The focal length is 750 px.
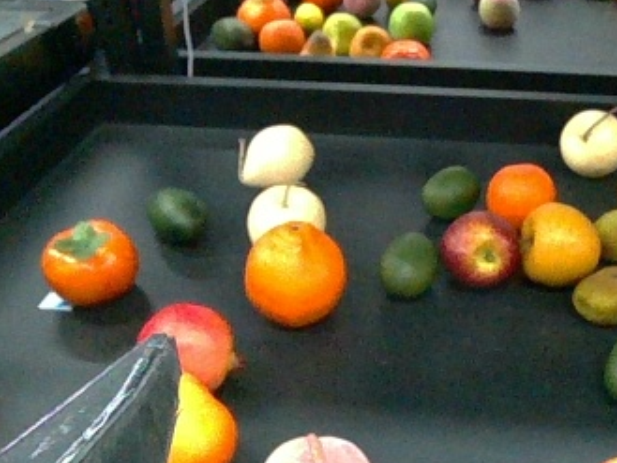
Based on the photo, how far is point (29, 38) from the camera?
1157 millimetres

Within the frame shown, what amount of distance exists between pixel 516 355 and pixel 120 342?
38.2cm

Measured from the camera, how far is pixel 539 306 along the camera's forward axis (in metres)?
0.751

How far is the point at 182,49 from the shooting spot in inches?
53.10

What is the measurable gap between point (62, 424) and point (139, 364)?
0.038 ft

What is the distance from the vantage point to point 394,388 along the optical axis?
67.2cm

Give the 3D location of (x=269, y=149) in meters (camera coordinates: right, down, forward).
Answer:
(-0.048, -0.107, 0.975)

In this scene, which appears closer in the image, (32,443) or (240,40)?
(32,443)

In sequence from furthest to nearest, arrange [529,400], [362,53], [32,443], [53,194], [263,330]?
[362,53], [53,194], [263,330], [529,400], [32,443]

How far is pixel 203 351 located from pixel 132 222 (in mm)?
351

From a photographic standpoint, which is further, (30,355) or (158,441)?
(30,355)

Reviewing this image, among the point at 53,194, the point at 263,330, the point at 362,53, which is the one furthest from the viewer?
the point at 362,53

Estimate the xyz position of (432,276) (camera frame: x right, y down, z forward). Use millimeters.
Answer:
(130, 47, 776)

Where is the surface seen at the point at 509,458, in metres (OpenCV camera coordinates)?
(0.162, 0.184, 0.594)

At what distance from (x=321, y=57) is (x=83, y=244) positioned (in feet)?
2.013

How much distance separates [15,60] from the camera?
1.126 meters

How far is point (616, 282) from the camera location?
719mm

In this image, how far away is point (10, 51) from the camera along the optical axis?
111.6 cm

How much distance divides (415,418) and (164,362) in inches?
22.48

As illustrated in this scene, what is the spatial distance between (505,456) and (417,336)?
6.41 inches

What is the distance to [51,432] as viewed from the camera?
0.085 m

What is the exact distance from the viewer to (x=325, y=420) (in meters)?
0.648

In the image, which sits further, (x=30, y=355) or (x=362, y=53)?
(x=362, y=53)
